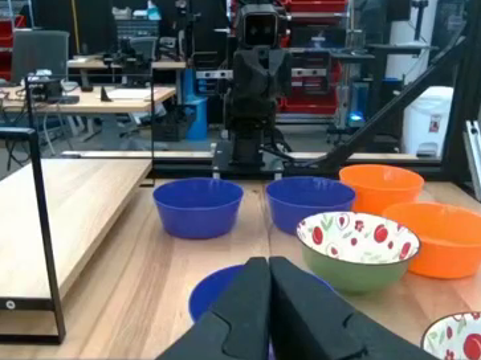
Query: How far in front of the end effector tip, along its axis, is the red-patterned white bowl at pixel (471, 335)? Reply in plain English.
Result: Depth-wise, along the approach, the red-patterned white bowl at pixel (471, 335) lies in front of the fingers by 6.3 in.
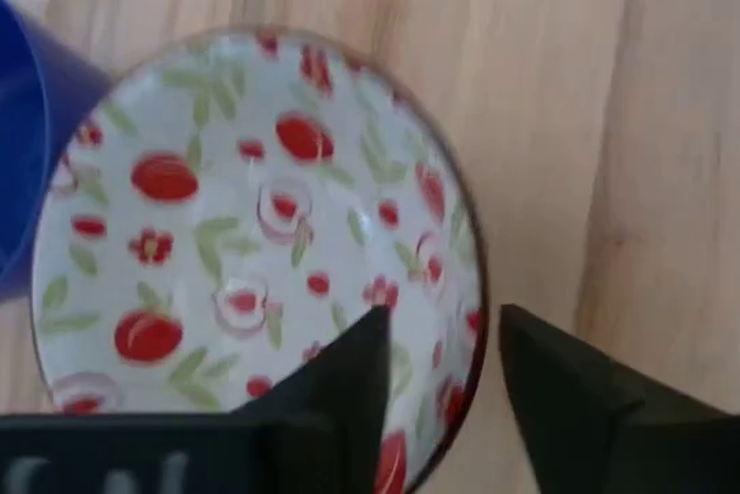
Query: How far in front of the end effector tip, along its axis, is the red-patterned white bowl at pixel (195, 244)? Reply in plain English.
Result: Depth-wise, along the approach, the red-patterned white bowl at pixel (195, 244) lies in front of the fingers by 1.4 in.
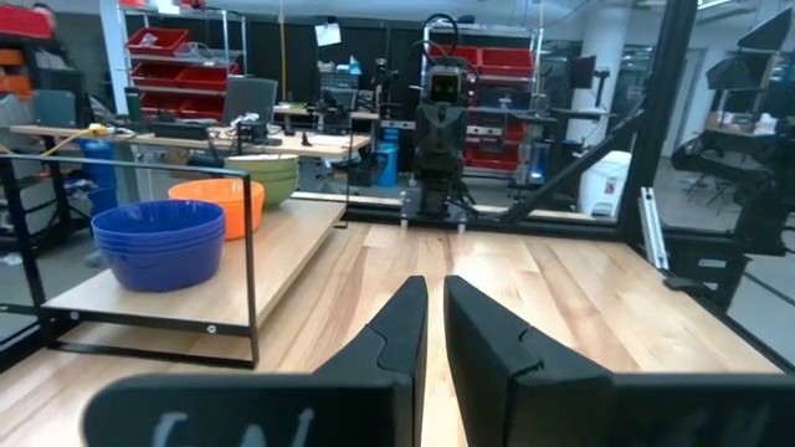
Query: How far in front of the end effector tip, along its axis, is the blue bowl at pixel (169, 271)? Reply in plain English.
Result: Depth-wise, along the approach, the blue bowl at pixel (169, 271) lies in front of the fingers by 10.0 in.
